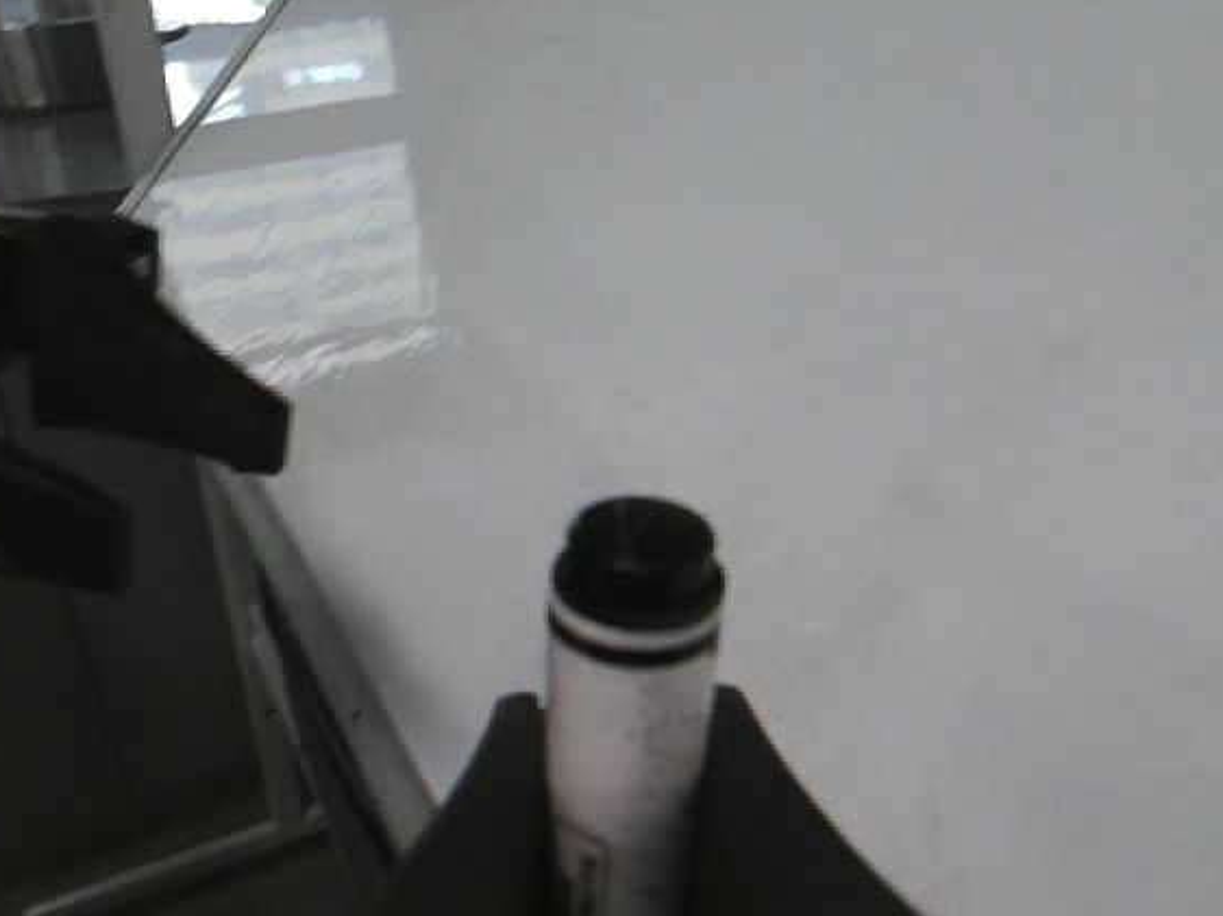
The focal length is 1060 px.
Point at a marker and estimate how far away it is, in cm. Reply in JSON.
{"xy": [636, 575], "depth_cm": 7.8}
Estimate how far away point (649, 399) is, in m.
0.385
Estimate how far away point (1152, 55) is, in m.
0.313
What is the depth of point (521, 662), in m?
0.370
